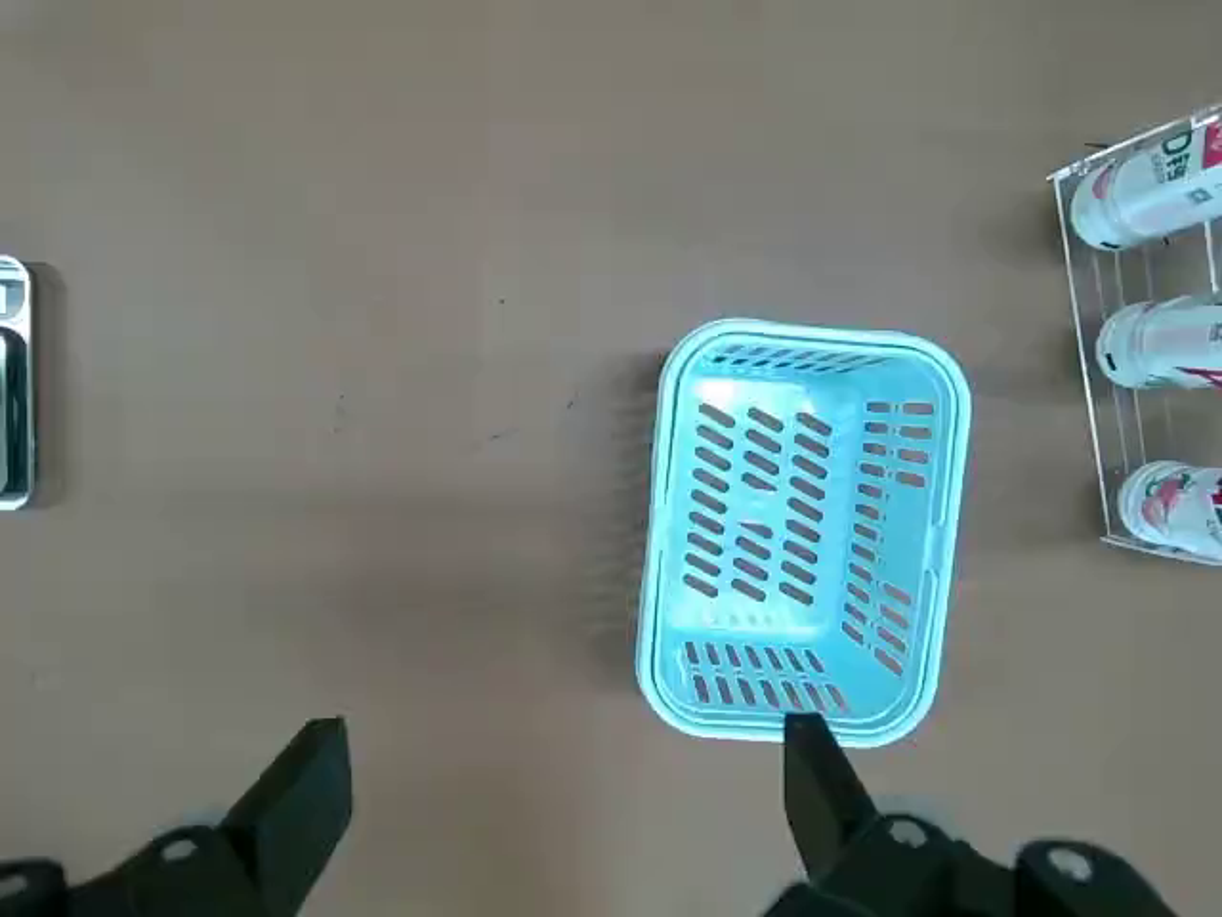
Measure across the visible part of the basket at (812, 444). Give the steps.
True size ~ 19.5 cm
Edges: (651, 522), (953, 547)
Size in pixels = sqrt((953 - 651)**2 + (547 - 522)**2) = 303 px
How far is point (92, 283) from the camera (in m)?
0.607
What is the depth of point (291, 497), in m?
0.621
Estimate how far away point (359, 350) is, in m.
0.614
